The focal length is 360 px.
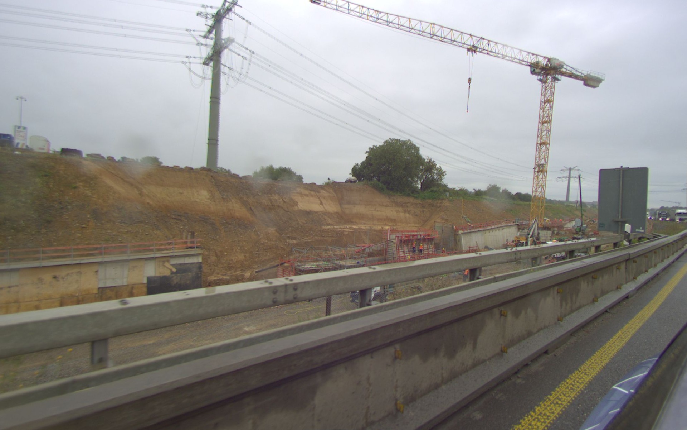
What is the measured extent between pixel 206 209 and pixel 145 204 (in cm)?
1172

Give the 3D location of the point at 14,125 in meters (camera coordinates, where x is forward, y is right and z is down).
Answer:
(43.32, -39.56, -9.96)

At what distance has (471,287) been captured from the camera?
41.3m

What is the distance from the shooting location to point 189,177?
58.4 m

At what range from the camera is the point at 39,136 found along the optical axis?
54.3 meters

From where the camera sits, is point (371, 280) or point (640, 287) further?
point (371, 280)

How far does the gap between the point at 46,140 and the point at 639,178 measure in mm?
70420

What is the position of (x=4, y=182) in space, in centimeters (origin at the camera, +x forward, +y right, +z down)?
(3461, -3264, -261)

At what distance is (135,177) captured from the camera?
51868 mm

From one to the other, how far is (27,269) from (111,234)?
24.5 feet

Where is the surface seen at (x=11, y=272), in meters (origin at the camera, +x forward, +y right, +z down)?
(27.16, -25.02, 4.49)

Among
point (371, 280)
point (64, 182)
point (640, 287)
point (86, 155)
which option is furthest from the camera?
point (86, 155)

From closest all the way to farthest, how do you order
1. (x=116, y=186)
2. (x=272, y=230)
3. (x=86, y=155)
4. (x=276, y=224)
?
1. (x=116, y=186)
2. (x=86, y=155)
3. (x=272, y=230)
4. (x=276, y=224)

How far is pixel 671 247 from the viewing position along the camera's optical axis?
434 inches

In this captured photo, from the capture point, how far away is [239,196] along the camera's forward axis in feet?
207

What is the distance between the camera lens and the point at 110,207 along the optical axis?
124ft

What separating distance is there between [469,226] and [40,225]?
64653mm

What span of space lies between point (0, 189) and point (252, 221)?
3019cm

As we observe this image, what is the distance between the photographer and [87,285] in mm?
29901

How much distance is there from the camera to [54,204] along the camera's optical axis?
34952mm

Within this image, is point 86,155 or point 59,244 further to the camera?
point 86,155

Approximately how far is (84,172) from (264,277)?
77.2 ft

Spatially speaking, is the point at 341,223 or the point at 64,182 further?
the point at 341,223
